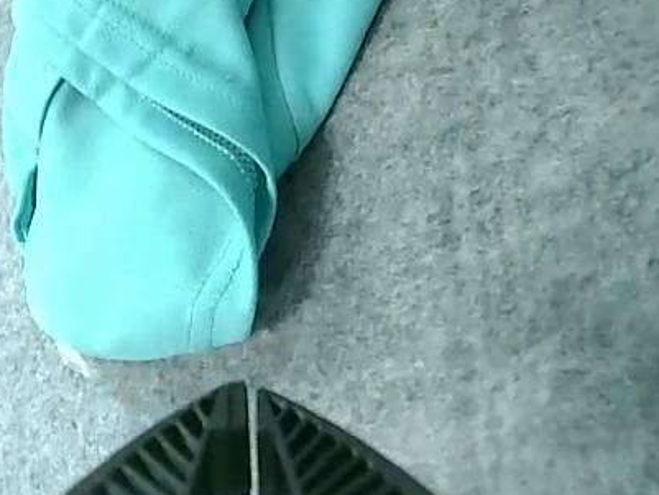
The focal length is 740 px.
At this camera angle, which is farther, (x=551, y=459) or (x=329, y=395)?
(x=329, y=395)

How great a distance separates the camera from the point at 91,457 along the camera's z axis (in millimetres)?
250

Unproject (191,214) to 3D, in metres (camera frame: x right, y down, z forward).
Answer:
(-0.040, -0.009, 0.211)

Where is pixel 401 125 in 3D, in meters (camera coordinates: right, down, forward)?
(0.020, -0.035, 0.214)

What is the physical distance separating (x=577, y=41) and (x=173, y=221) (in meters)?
0.117

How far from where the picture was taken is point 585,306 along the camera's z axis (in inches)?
6.88

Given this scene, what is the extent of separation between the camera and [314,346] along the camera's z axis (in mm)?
212

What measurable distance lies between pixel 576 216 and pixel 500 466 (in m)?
0.062

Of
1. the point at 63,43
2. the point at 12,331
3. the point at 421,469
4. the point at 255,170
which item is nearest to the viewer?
the point at 421,469

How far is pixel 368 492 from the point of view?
0.102 m

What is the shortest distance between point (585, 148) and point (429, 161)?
4.1 centimetres

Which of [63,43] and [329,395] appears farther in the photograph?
[63,43]

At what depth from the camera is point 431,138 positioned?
208 millimetres

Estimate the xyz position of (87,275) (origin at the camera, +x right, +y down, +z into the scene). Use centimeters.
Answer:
(-7.4, 0.9, 22.4)

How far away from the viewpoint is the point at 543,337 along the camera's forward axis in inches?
7.02

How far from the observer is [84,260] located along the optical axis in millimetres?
225

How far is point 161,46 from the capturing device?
22.0 centimetres

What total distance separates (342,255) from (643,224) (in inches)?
3.13

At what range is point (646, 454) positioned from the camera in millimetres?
160

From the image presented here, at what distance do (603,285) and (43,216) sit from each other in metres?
0.172

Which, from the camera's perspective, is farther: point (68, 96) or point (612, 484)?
point (68, 96)

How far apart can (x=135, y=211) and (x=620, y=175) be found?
132 millimetres

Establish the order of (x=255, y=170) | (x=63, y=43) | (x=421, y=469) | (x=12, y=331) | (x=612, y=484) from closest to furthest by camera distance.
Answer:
1. (x=612, y=484)
2. (x=421, y=469)
3. (x=255, y=170)
4. (x=63, y=43)
5. (x=12, y=331)
